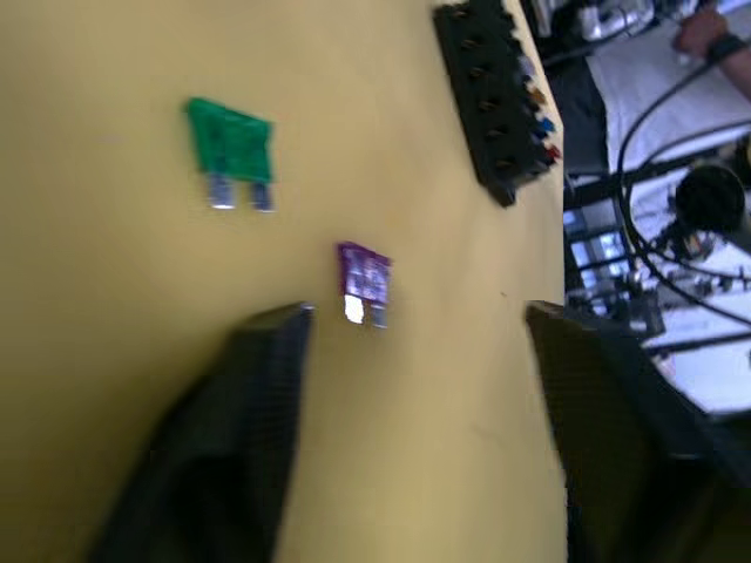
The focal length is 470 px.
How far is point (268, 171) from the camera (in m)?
0.104
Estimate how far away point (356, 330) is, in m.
0.117
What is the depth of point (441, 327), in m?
0.156
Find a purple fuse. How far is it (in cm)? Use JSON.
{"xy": [365, 280], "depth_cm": 12.4}
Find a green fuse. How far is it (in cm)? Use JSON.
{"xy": [231, 146], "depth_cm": 9.6}
